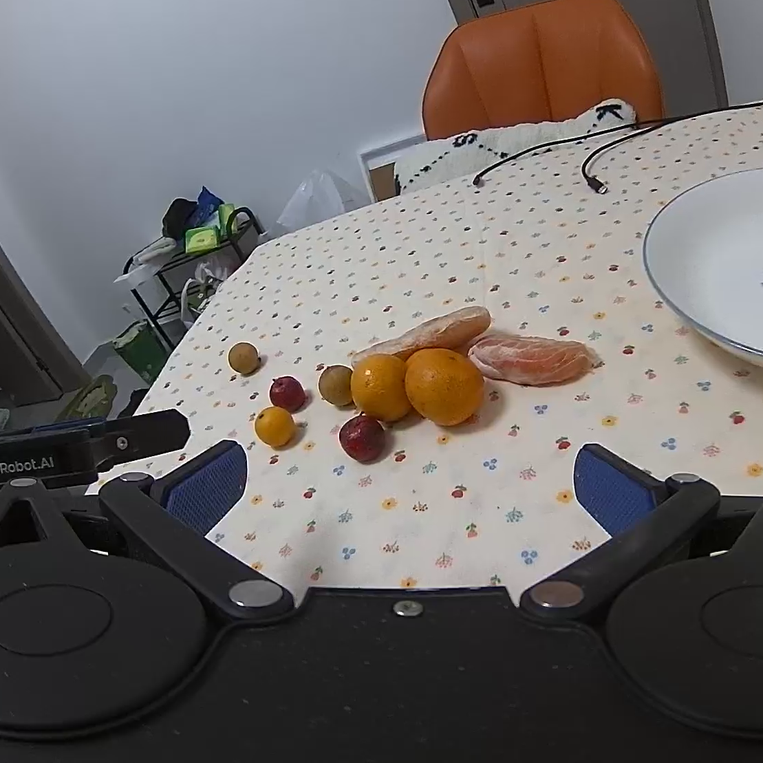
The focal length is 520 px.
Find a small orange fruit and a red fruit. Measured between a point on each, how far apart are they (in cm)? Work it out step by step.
Small orange fruit: pixel (444, 385), depth ≈ 26.4 cm
Red fruit: pixel (364, 435), depth ≈ 27.8 cm
Difference across the image ≈ 5.2 cm
Depth difference = 27.8 - 26.4 = 1.4 cm
Distance = √(difference across the image² + depth difference²) = √(5.2² + 1.4²) = 5.4 cm
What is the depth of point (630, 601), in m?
0.053
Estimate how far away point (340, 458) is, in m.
0.292
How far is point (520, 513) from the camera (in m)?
0.220
